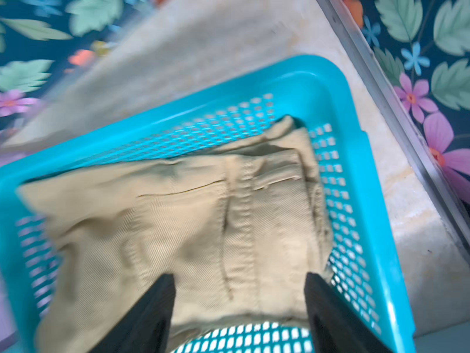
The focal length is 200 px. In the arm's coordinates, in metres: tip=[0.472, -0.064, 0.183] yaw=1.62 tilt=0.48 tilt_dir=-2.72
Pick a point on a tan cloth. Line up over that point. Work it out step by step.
Tan cloth: pixel (218, 218)
Spot straight below the gripper: (249, 224)
Offset right in the picture ≈ -0.035 m
Offset up in the picture ≈ 0.003 m
Picture right, in the arm's axes = (cos(yaw), sin(yaw)) = (cos(1.62), sin(1.62)) = (-0.049, 0.999)
Picture up, in the arm's axes = (-sin(yaw), cos(yaw)) = (-0.999, -0.049)
Move = offset right * picture right + offset up * picture up = -0.035 * (-0.049, 0.999) + 0.003 * (-0.999, -0.049) = (-0.001, -0.035) m
New position = tip + move = (0.472, -0.064) + (-0.001, -0.035) = (0.471, -0.099) m
Length of the move = sqrt((-0.001)^2 + (-0.035)^2) = 0.035 m
Lined up to begin with (within 0.02 m)? 0.035 >= 0.02, so no
